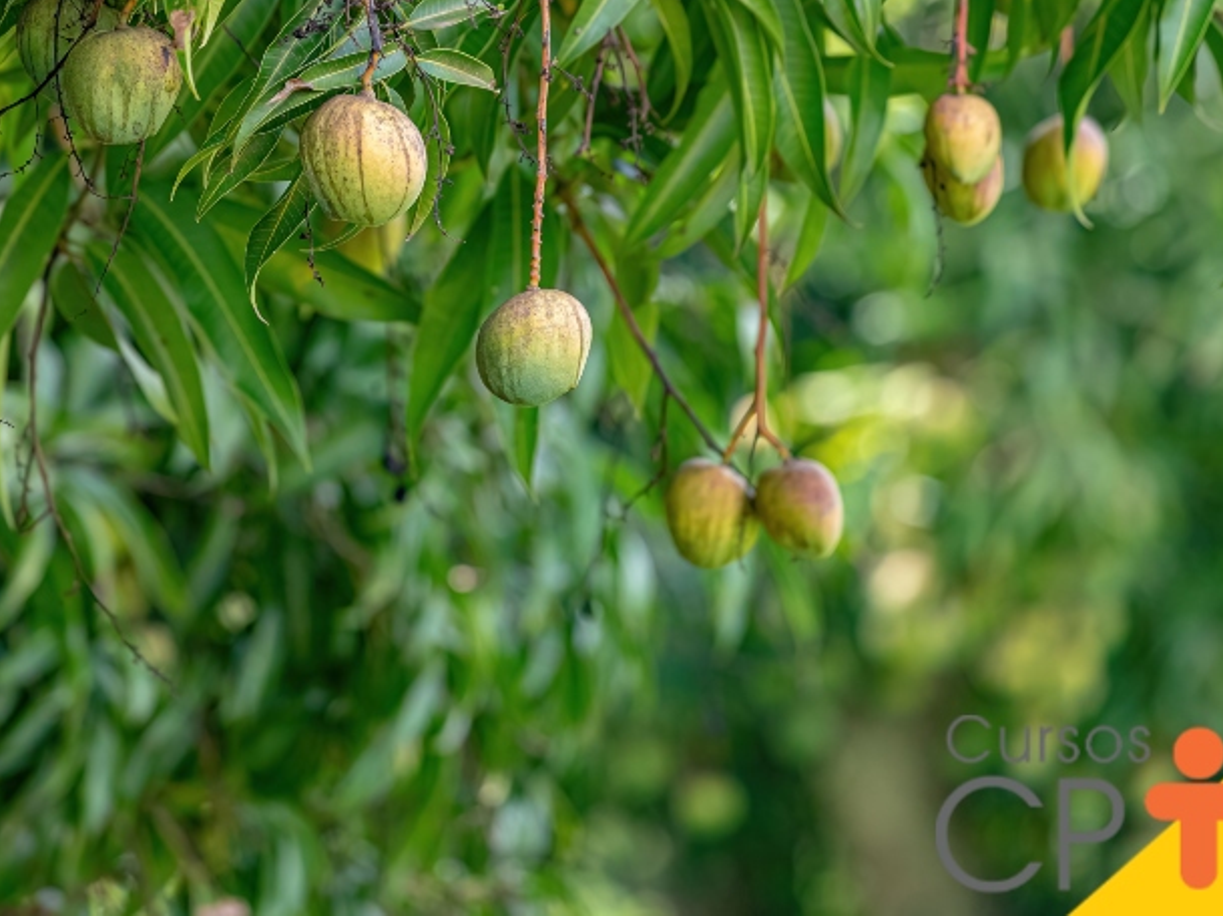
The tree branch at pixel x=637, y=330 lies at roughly 6 ft from the camera.
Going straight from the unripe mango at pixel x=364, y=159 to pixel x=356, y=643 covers 4 ft.
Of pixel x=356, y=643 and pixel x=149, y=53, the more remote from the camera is pixel x=356, y=643.
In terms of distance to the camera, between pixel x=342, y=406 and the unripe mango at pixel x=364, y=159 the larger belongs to pixel x=342, y=406.
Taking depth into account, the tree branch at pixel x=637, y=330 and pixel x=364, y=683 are 3 ft apart.
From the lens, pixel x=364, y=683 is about 9 ft away.
